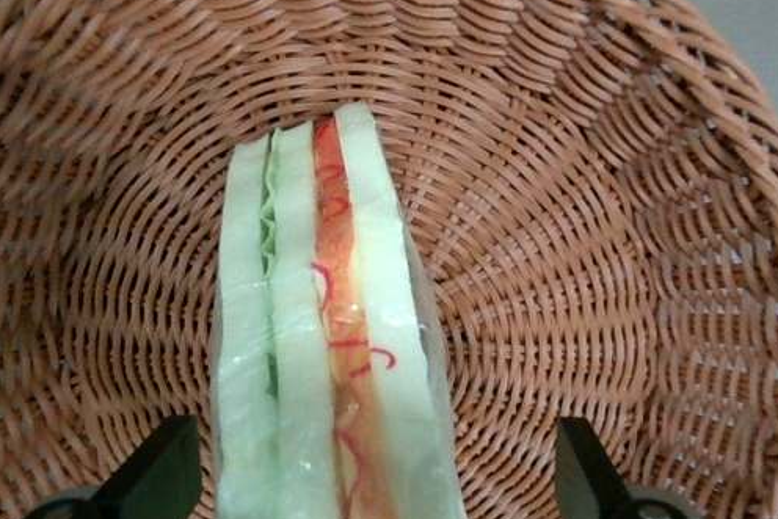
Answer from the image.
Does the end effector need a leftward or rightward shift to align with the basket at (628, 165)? Right.
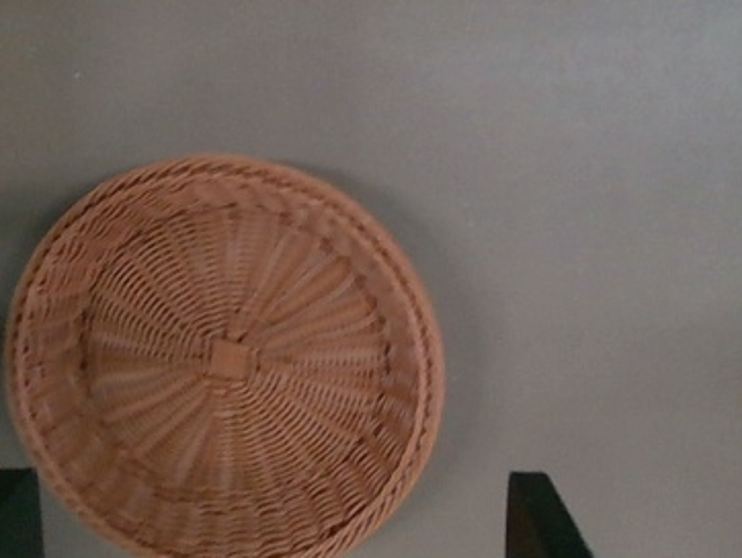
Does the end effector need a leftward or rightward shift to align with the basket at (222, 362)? Left.
